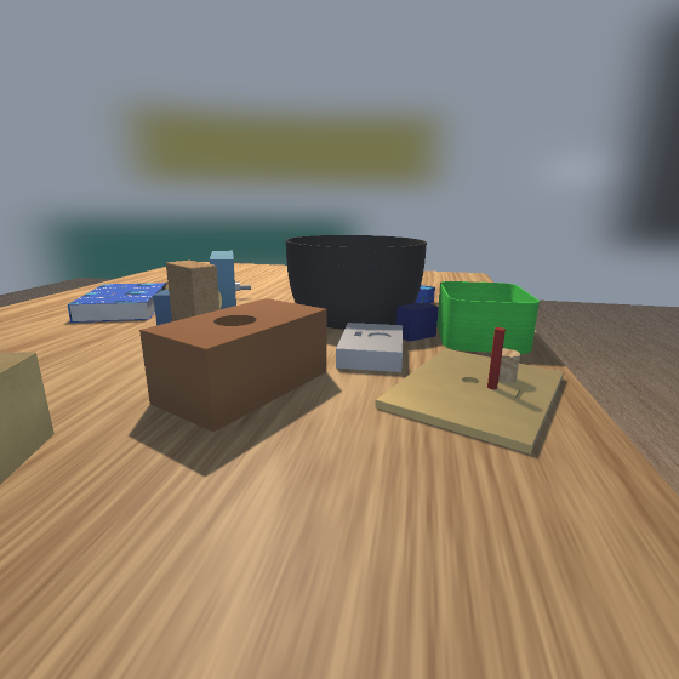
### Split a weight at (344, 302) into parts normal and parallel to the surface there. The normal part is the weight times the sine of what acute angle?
13°.

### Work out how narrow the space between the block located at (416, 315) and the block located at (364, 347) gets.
1 cm.

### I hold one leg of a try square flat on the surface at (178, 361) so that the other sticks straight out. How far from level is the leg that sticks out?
0°.

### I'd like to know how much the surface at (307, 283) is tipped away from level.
83°.

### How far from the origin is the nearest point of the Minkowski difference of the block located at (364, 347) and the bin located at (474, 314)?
6 cm.

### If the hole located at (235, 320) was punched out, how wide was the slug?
4 cm.

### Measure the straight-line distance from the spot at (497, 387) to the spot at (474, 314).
14 cm.

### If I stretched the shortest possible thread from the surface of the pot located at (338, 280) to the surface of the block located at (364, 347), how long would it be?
4 cm.

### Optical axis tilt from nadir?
72°.

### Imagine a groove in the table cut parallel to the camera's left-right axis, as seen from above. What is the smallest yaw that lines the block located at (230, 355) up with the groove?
56°.

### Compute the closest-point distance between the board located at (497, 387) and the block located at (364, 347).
2 cm.

